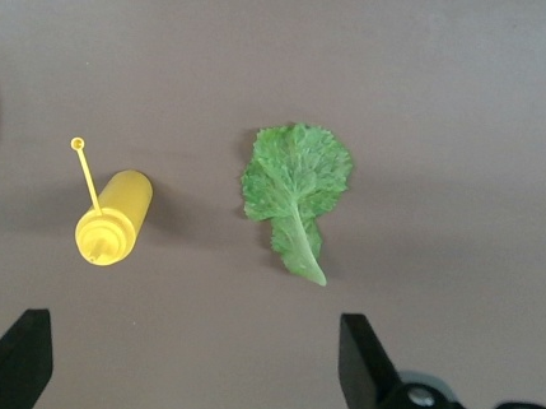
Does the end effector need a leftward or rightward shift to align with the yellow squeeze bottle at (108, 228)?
left
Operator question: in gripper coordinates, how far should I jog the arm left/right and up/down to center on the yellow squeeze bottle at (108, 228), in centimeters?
left by 8.2, then down by 3.0
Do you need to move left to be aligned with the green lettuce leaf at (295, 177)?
no
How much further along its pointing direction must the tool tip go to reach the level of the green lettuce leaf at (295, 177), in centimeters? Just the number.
35.2
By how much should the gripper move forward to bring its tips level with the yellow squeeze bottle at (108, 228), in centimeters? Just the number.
21.5
